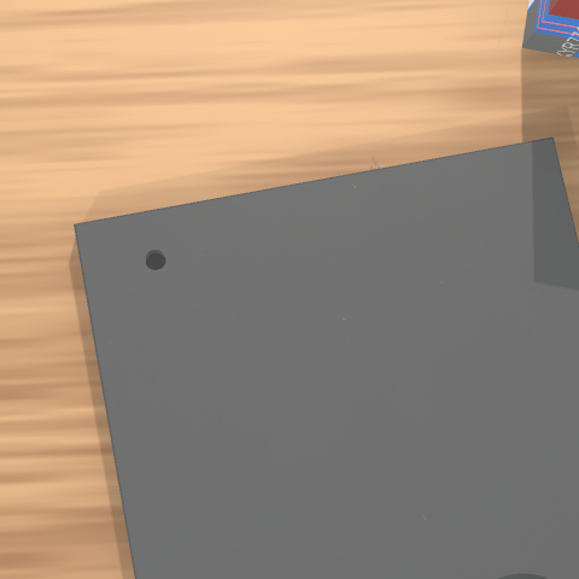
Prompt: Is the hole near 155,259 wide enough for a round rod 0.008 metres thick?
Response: no

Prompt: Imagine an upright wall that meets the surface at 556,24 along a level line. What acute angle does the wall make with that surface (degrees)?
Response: 0 deg

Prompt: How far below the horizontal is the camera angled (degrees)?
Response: 80 deg

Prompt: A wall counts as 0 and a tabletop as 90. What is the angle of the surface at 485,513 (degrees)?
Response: 90 deg

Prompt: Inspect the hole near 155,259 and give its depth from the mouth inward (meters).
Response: 0.004 metres

